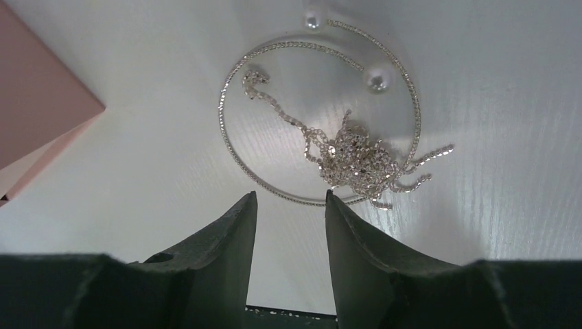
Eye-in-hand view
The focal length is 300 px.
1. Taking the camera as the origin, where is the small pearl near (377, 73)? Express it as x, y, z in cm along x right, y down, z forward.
(3.8, -4.2, 13.5)
